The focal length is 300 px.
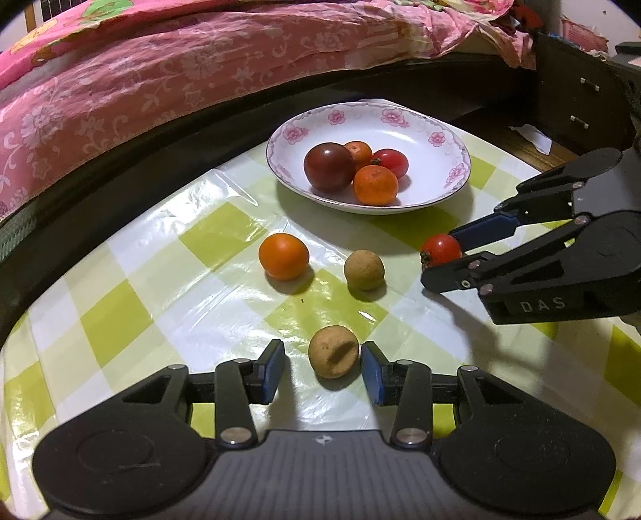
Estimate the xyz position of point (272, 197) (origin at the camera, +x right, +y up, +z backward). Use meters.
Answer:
(-0.044, 0.069, -0.251)

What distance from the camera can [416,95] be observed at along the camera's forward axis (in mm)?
441

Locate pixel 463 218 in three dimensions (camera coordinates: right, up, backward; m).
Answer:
(0.119, 0.049, -0.229)

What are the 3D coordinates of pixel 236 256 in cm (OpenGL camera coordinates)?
(-6.4, 1.5, -21.5)

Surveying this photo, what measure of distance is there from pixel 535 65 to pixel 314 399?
142.8 cm

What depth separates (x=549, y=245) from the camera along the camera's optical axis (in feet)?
0.341

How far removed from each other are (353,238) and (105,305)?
202mm

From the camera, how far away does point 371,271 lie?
7.14 inches

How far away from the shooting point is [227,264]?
21.1 centimetres

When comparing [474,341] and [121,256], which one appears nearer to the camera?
[474,341]

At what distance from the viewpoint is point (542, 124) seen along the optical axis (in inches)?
36.74

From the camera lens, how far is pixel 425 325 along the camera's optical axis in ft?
0.578

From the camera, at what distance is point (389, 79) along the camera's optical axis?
37.3 centimetres

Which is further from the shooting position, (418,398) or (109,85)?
(109,85)

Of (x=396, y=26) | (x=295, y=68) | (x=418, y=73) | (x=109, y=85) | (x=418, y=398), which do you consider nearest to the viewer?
(x=418, y=398)

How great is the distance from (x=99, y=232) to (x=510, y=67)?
1126mm

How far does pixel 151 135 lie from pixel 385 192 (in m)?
0.218

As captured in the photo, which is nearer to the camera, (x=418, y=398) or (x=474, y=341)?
(x=418, y=398)

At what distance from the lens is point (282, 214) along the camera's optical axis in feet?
0.785

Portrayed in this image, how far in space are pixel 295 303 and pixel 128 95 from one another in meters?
0.232

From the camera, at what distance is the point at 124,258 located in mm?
214

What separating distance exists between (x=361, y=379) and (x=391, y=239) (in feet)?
0.358

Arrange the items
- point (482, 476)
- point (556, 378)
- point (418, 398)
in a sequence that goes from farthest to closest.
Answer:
point (556, 378), point (418, 398), point (482, 476)
